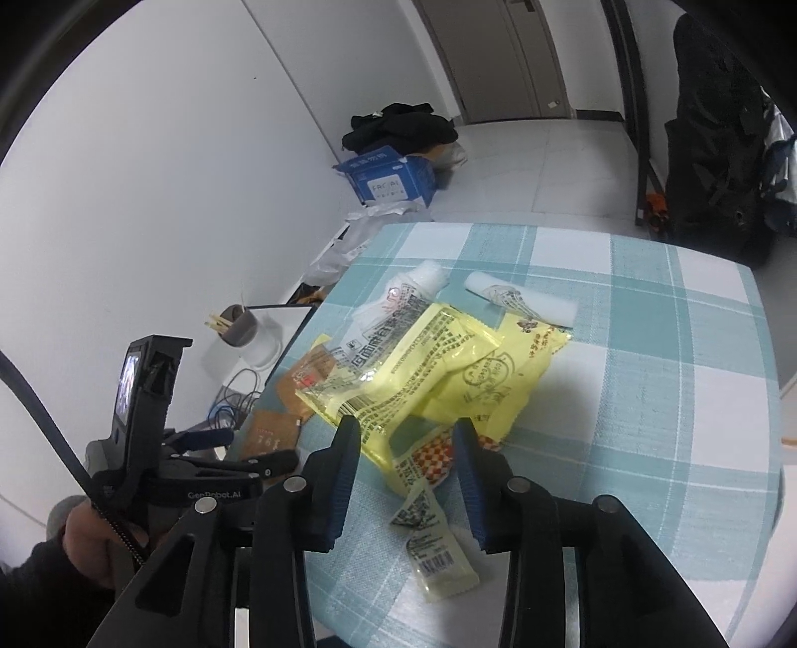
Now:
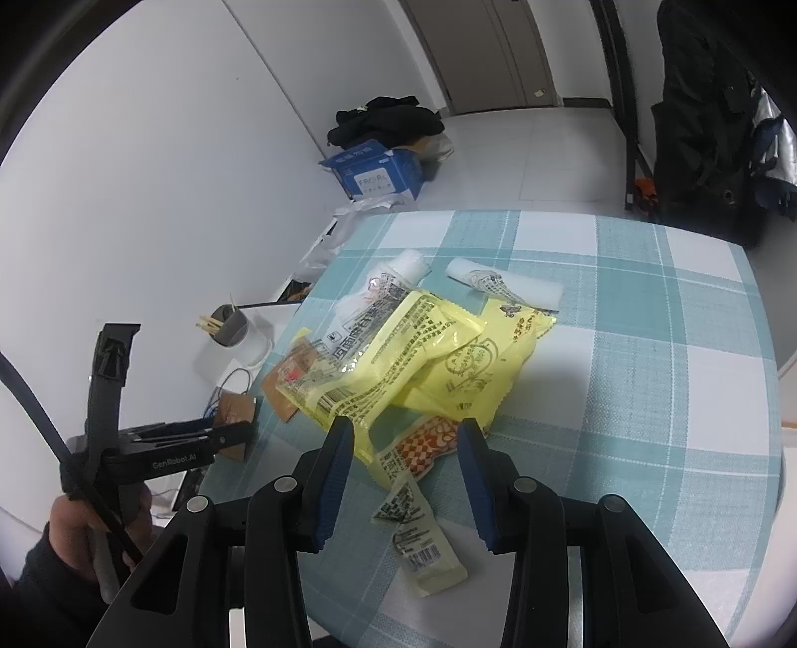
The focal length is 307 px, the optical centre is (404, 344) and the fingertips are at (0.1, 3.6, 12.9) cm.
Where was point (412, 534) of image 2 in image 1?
[426, 540]
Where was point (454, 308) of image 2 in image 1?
[472, 321]
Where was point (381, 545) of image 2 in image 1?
[394, 550]
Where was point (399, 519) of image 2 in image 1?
[414, 525]
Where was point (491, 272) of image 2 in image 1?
[510, 287]
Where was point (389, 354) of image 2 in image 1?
[409, 364]
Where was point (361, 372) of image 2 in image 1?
[381, 381]
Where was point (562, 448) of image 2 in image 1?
[574, 460]
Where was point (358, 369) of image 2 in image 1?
[378, 378]
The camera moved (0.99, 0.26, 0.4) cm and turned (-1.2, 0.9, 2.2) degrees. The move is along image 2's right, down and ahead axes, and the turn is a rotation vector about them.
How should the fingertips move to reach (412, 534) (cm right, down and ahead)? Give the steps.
Same point in image 1: (426, 540)
Lens distortion: too large to triangulate
Depth ≈ 14.8 cm
Right of the camera ≈ 0.5 cm
Down from the camera ≈ 10.6 cm
From the fingertips = (right, down, depth) - fingertips = (0.5, 10.6, 14.8) - (0.1, 3.6, 12.9) = (0.4, 7.0, 1.9) cm
Would closing now pinch that exact spot? no
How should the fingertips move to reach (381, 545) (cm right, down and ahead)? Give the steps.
Same point in image 1: (394, 550)
Lens distortion: too large to triangulate
Depth ≈ 15.3 cm
Right of the camera ≈ -1.4 cm
Down from the camera ≈ 11.8 cm
From the fingertips = (right, down, depth) - fingertips = (-1.4, 11.8, 15.3) - (0.1, 3.6, 12.9) = (-1.5, 8.2, 2.4) cm
Would closing now pinch that exact spot? no
